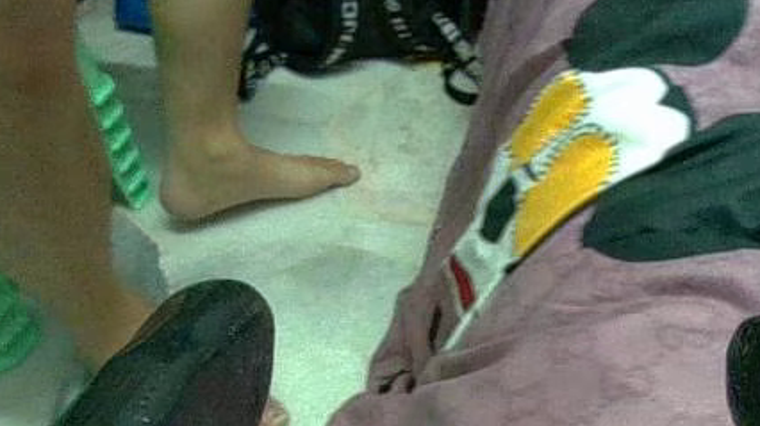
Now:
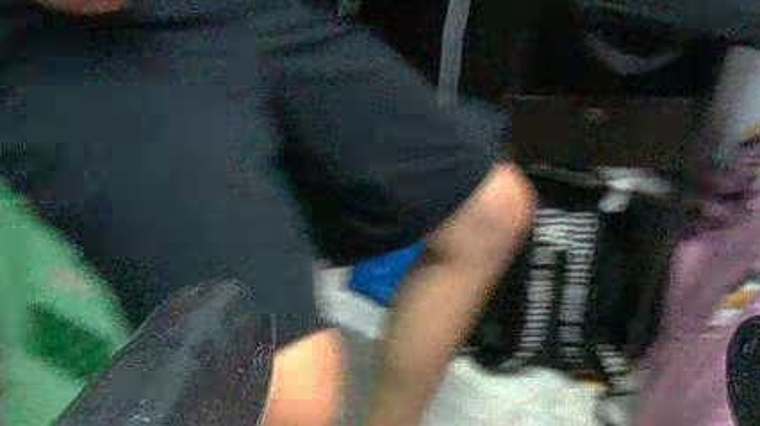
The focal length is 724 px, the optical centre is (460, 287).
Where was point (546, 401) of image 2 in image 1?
[386, 91]
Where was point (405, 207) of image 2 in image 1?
out of view
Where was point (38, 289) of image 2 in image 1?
out of view
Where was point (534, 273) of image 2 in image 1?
out of view
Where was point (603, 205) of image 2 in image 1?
out of view
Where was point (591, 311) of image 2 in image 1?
out of view
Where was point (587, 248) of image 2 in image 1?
out of view
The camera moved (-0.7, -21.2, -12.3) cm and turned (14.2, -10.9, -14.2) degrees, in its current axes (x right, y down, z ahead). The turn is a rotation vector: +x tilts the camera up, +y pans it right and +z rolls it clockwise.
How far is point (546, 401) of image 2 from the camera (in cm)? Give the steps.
Match in image 1: (386, 91)
Lens distortion: small
With the camera's turn undone = (386, 91) rotated by (-14.2, 10.9, 14.2) degrees = (551, 279)
Parallax in y = 279 - 401 = -122 px
Pixels from centre = 279 - 287 = -8 px
Depth = (focal length * move down - pixels from centre * move ahead) / parallax = (724 * (-21.2) - (-8) * (-12.3)) / (-122) = (-15348.8 - 98.4) / (-122) = -15447.2 / (-122) = 126.6 cm
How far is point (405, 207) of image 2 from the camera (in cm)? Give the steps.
Match in image 1: out of view, so can't triangulate
Depth by eye ≈ 79.7 cm
